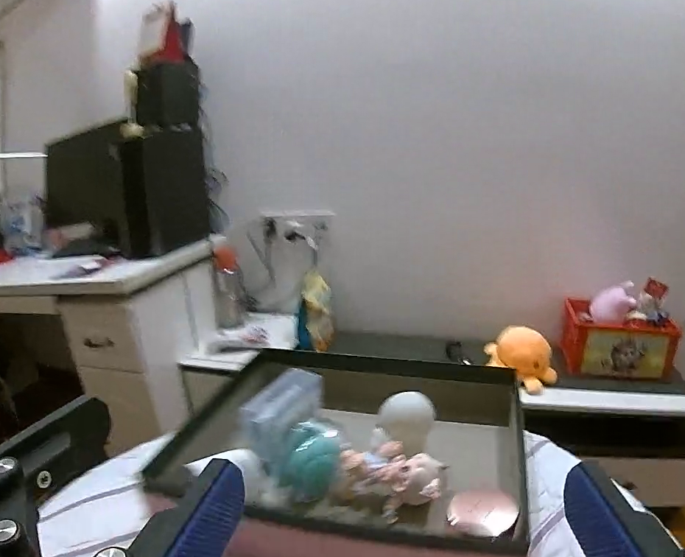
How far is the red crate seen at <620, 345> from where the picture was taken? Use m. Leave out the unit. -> 1.043
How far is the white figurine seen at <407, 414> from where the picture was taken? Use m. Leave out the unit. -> 0.347
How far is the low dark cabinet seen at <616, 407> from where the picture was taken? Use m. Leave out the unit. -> 0.933
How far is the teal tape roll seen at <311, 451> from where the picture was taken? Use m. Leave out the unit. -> 0.330
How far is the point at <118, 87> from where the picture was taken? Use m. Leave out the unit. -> 1.530
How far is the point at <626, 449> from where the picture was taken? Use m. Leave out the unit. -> 0.918
